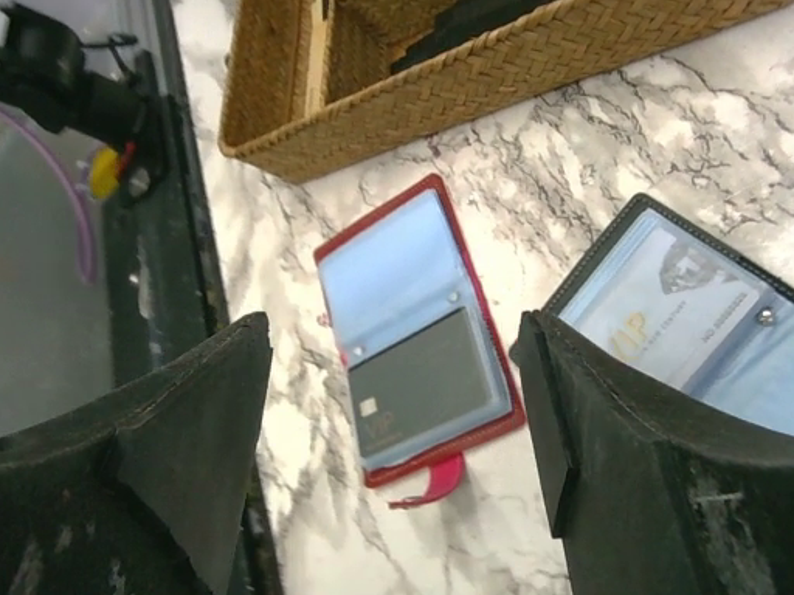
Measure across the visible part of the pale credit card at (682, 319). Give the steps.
True span ~ 5.3 cm
Opposite edges: (619, 270), (718, 346)
Span in pixels = sqrt((718 - 619)**2 + (346 - 270)**2) = 125 px
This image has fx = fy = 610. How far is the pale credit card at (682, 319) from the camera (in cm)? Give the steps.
Distance from the camera = focal length * true span / span in pixels = 610 * 5.3 / 125 = 25.9 cm
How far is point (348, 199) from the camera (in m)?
0.42
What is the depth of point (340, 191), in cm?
42.6
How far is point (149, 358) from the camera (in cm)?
50.8
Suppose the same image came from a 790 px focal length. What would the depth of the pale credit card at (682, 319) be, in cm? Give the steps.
Distance from the camera = focal length * true span / span in pixels = 790 * 5.3 / 125 = 33.5 cm
